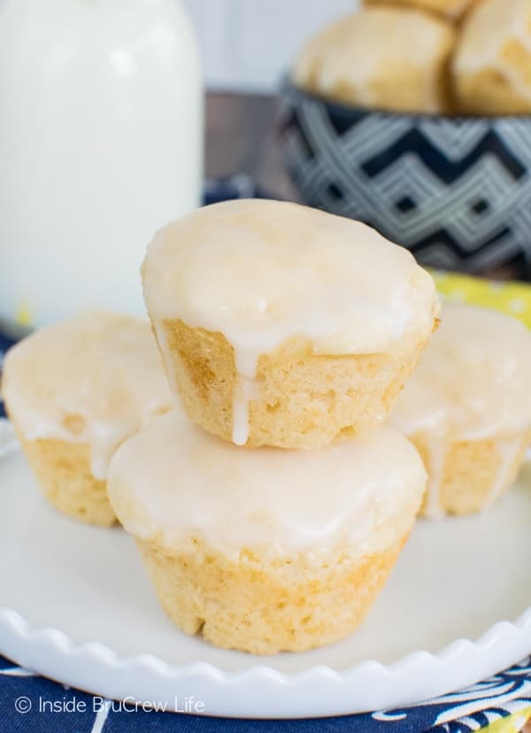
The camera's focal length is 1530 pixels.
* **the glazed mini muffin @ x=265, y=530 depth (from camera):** 0.32m.
